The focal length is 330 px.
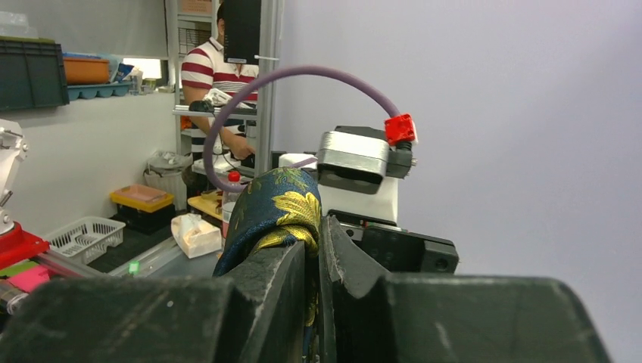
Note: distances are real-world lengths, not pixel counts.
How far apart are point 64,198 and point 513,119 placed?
2.352 metres

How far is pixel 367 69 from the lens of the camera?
2.140 ft

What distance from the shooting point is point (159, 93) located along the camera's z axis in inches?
99.26

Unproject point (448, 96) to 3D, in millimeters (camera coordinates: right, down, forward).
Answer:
(242, -158, 609)

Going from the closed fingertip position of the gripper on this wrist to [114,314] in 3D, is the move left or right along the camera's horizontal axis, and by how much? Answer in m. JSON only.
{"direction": "left", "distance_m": 0.016}

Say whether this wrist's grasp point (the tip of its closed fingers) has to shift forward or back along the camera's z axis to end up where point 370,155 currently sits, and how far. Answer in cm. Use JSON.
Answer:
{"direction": "forward", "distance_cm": 5.0}

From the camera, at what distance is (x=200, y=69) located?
60.12 inches

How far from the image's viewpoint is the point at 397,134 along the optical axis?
0.675ft

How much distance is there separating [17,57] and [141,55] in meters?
0.938

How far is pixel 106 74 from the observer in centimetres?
211.1

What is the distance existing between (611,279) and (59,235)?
2.480 meters

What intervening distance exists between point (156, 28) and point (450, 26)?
2.636 meters

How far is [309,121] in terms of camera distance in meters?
0.728

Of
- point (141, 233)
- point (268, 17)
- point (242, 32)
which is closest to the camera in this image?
point (268, 17)

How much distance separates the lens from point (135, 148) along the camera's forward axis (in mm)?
2378

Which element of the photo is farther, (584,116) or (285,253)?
(584,116)

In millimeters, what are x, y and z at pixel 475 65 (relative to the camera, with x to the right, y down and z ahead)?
(277, -205, 578)

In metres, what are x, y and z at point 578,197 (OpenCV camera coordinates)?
(0.461, 0.028, 0.575)

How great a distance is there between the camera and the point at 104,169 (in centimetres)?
218.2

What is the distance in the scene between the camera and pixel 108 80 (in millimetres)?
2151

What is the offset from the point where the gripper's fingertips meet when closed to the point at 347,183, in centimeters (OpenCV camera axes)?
(2.1, -1.7, 6.3)

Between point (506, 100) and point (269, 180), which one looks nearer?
point (269, 180)

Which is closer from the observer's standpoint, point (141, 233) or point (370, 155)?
point (370, 155)

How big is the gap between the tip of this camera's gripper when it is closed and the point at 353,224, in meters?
0.082

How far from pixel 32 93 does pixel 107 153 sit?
22.97 inches

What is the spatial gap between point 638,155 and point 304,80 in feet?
1.975

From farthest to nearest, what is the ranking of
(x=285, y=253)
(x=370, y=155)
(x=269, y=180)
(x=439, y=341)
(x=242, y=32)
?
(x=242, y=32) → (x=370, y=155) → (x=269, y=180) → (x=285, y=253) → (x=439, y=341)
